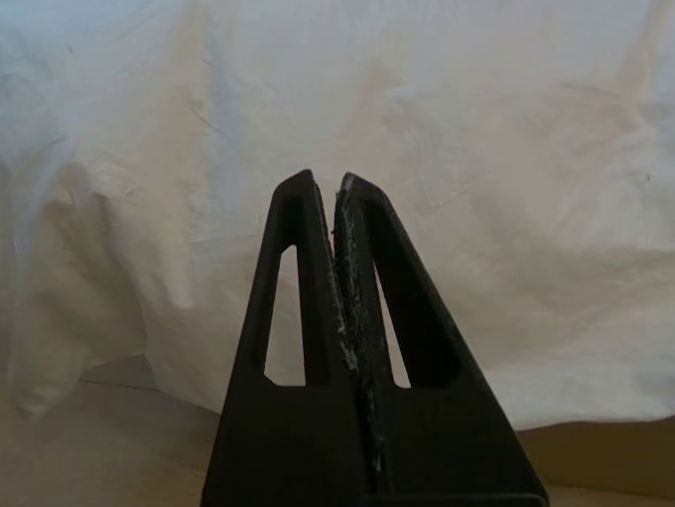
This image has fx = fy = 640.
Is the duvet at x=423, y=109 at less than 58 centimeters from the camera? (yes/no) yes
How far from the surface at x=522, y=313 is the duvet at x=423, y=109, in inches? I'd say 5.8 inches.
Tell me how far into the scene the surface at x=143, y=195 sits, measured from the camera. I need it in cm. The camera is 41.6 centimeters from the surface at x=143, y=195.
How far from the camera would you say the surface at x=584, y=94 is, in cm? Estimated at 41.6 centimeters.
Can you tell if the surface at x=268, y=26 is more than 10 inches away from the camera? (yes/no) yes
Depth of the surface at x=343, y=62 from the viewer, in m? Its depth is about 0.413 meters.
